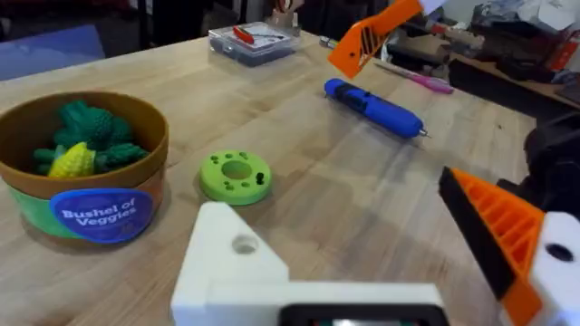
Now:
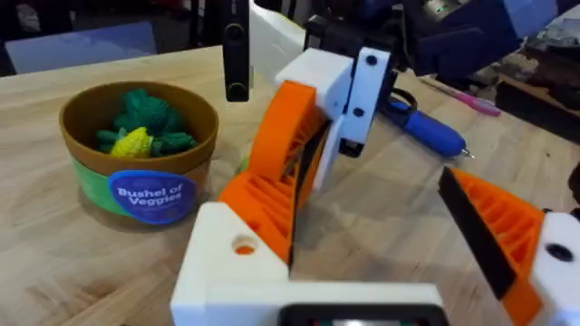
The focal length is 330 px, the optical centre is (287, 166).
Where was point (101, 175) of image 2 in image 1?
[40, 199]
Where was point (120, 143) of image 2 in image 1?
[58, 162]
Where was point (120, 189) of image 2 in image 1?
[64, 212]
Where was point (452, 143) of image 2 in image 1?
[410, 125]
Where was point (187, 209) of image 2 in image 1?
[144, 223]
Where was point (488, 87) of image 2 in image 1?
[441, 66]
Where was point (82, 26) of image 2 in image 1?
[17, 34]
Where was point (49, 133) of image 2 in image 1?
out of view
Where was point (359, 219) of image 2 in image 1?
[326, 211]
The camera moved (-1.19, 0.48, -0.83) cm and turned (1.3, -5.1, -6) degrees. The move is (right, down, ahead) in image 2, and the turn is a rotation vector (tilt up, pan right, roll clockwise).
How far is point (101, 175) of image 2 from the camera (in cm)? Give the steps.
In image 1: (40, 199)
Lens distortion: small
Corrected for the turn = (40, 199) rotated by (-1.3, 5.1, 6) degrees = (80, 181)
Parallax in x = 80 - 101 = -21 px
Pixels from centre = 80 - 287 = -207 px
Depth = (focal length * move right - pixels from centre * move ahead) / parallax = (330 * (-1.19) - (-207) * (-0.83)) / (-21) = (-392.7 - 171.81) / (-21) = -564.51 / (-21) = 26.9 cm
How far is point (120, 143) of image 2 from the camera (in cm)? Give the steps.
In image 1: (58, 162)
Lens distortion: small
Corrected for the turn = (58, 162) rotated by (-1.3, 5.1, 6) degrees = (100, 148)
Parallax in x = 100 - 120 = -20 px
Pixels from centre = 100 - 287 = -187 px
Depth = (focal length * move right - pixels from centre * move ahead) / parallax = (330 * (-1.19) - (-187) * (-0.83)) / (-20) = (-392.7 - 155.21) / (-20) = -547.91 / (-20) = 27.4 cm
